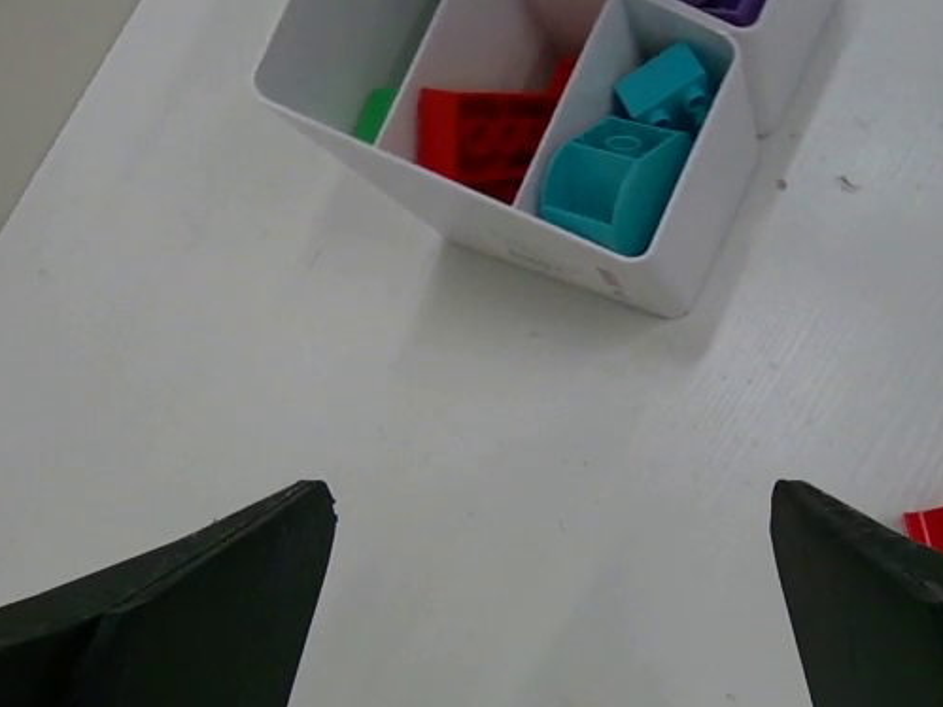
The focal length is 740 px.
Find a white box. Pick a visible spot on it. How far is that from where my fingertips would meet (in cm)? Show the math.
Where the fingertips would meet: pixel (545, 498), depth ≈ 14.9 cm
White box: pixel (411, 19), depth ≈ 31.1 cm
Forward = object depth - fingertip depth = 31.1 - 14.9 = 16.2 cm
Right of the fingertips ≈ -6.3 cm
Down from the fingertips ≈ -18.5 cm
Distance = √(forward² + right² + down²) = √(16.2² + (-6.3)² + (-18.5)²) = 25.4 cm
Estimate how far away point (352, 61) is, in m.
0.296
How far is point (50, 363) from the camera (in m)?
0.470
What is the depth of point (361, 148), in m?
0.269
